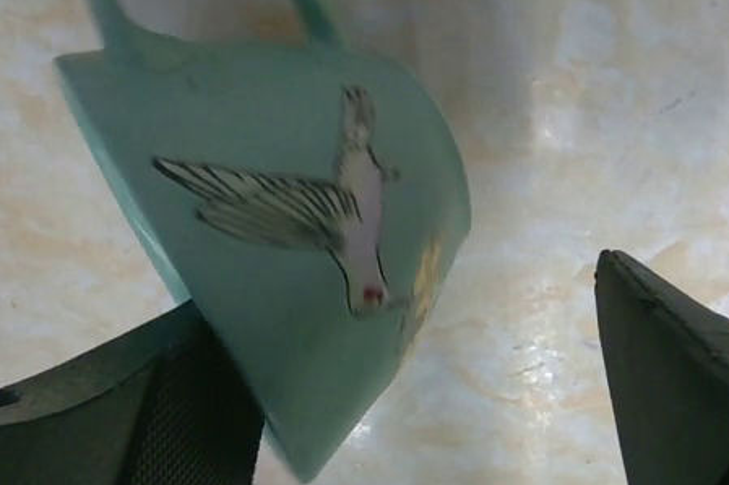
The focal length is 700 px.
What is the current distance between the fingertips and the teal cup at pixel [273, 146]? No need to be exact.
Approximately 5 centimeters.
